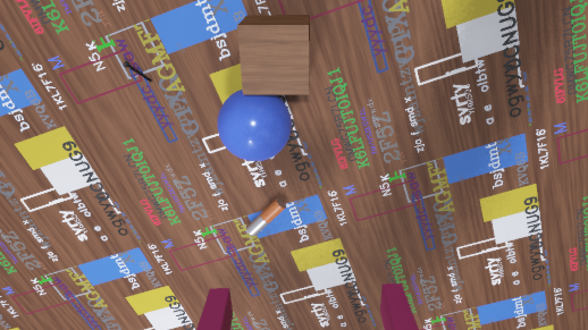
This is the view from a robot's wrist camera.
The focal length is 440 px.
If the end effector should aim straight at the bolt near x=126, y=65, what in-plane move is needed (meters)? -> The in-plane displacement between the gripper axis and the bolt near x=126, y=65 amounts to 0.160 metres to the left and 0.000 metres up.
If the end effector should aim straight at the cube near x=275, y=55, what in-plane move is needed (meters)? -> The in-plane displacement between the gripper axis and the cube near x=275, y=55 amounts to 0.021 metres to the left and 0.020 metres up.
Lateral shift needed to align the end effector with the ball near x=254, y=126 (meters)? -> The lateral offset of the ball near x=254, y=126 from the gripper fingertips is 0.040 metres to the left.
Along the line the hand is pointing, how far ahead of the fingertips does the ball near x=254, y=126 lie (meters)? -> The approach-axis offset between the TCP and the ball near x=254, y=126 is 0.245 metres.
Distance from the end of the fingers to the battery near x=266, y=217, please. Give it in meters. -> Distance from the claw tips to the battery near x=266, y=217 is estimated at 0.339 metres.
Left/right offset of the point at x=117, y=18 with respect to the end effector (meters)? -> The lateral shift required before the jaws line up with the point at x=117, y=18 is 0.162 metres to the left.
